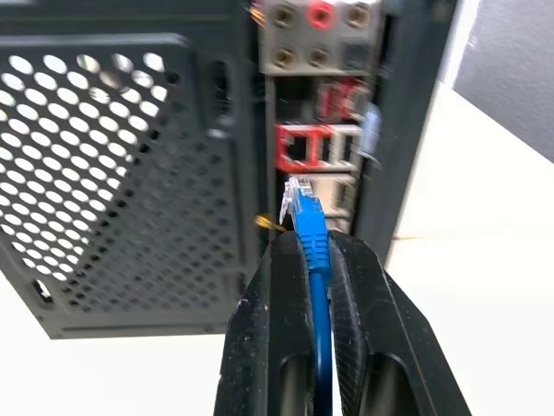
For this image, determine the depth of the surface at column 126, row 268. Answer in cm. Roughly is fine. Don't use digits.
eighteen centimetres
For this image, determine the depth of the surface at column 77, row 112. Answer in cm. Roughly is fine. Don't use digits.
thirteen centimetres
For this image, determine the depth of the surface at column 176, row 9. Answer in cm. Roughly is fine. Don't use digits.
eleven centimetres
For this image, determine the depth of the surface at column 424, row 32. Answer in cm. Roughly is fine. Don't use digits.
twelve centimetres
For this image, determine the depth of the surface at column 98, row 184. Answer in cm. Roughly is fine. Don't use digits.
fifteen centimetres
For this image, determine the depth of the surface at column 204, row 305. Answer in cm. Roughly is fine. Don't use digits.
twenty centimetres
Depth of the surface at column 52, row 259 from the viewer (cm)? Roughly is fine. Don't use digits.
seventeen centimetres
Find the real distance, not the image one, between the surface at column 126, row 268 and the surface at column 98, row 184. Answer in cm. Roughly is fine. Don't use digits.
five centimetres
